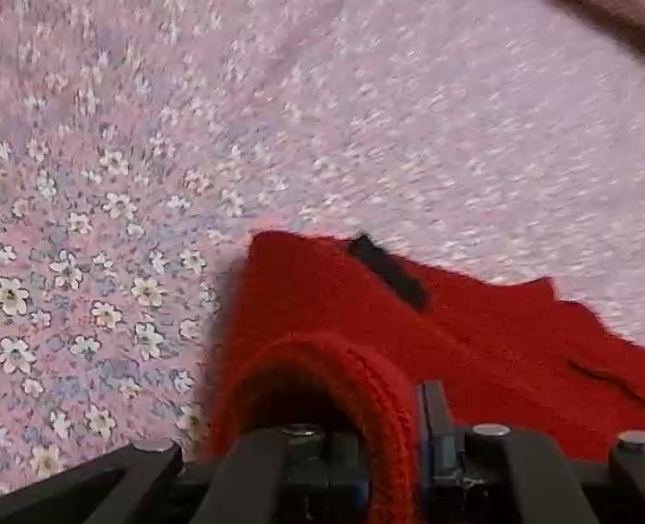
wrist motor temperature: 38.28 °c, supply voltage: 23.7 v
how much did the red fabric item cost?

can't tell from the photo

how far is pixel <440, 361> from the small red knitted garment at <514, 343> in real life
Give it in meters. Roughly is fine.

~0.07 meters

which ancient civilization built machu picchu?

the inca

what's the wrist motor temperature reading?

the wrist motor is at 38.28 °c.

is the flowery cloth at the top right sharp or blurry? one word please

blurry

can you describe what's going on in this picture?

a dark gripper at the bottom of the view is at a piece of red fabric, with part of the fabric curling up in a loop between its fingers. the fabric has a small black patch near its top edge. it's all lying on a pinkish cloth covered in little pale flowers.

